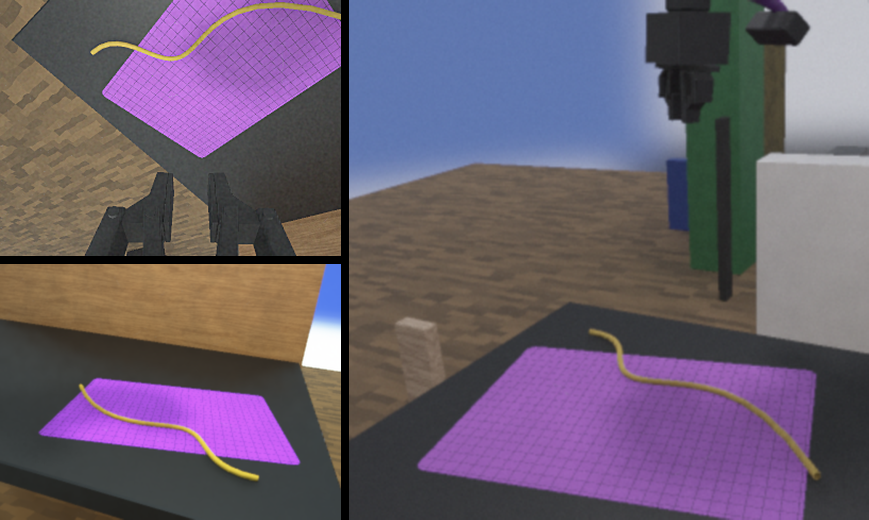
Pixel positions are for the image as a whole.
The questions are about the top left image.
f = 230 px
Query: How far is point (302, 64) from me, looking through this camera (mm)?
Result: 357 millimeters.
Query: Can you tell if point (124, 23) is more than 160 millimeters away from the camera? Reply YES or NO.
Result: YES.
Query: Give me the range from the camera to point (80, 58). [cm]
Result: 39.1 centimeters.
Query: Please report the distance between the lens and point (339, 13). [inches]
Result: 12.0 inches.
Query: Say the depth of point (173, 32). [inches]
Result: 13.6 inches.
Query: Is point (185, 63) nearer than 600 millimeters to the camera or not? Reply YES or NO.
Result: YES.
